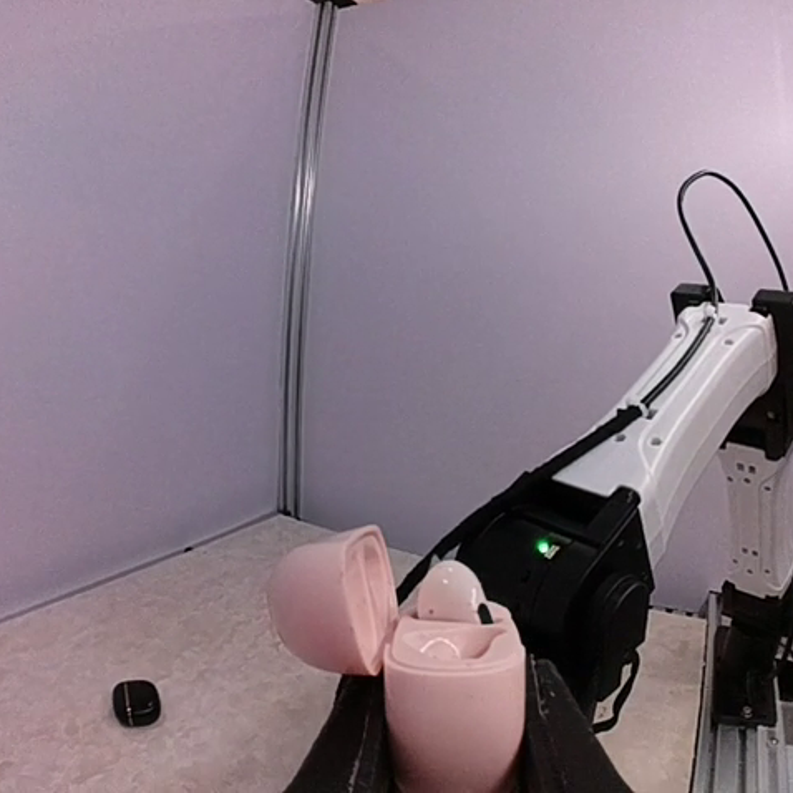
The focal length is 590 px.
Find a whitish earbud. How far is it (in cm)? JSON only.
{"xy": [452, 593], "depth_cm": 9.6}
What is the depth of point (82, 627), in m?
0.542
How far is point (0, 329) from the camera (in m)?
0.522
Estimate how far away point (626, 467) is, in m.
0.263
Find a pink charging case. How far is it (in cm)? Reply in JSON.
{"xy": [452, 672], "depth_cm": 7.1}
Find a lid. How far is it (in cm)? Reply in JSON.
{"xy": [330, 589], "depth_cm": 8.7}
